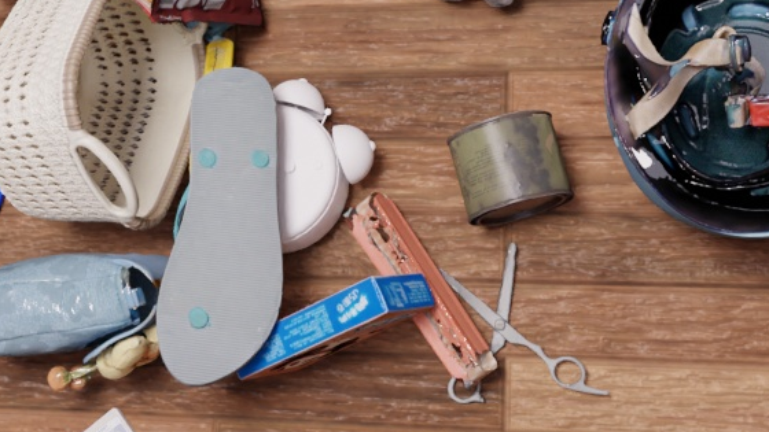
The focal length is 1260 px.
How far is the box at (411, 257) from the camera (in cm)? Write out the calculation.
Edge pixels: (361, 201), (482, 379)
Real size ≈ 18.1 cm
Size in pixels = √((482 - 361)² + (379 - 201)²) = 215 px
Distance from the camera = focal length · real size / size in pixels = 1260 · 18.1 / 215 = 106.1 cm
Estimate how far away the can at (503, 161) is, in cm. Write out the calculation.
Edge pixels: (458, 181), (561, 153)
Real size ≈ 8.9 cm
Size in pixels = √((561 - 458)² + (181 - 153)²) = 107 px
Distance from the camera = focal length · real size / size in pixels = 1260 · 8.9 / 107 = 104.8 cm
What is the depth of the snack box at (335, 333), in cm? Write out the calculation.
Edge pixels: (237, 373), (428, 287)
Real size ≈ 17.2 cm
Size in pixels = √((428 - 237)² + (373 - 287)²) = 209 px
Distance from the camera = focal length · real size / size in pixels = 1260 · 17.2 / 209 = 103.7 cm
